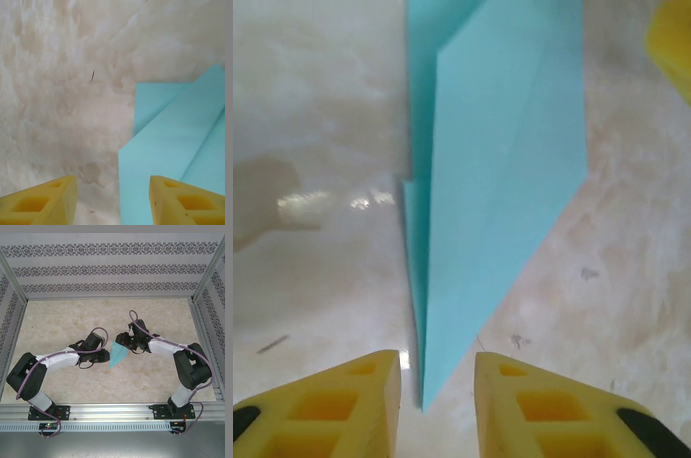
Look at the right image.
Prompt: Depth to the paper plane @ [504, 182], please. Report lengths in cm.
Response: 17

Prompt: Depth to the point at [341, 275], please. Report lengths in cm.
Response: 13

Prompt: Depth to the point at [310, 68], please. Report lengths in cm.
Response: 12

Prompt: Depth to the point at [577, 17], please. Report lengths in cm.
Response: 18

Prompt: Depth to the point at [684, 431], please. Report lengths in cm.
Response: 26

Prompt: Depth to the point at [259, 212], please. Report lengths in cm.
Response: 11

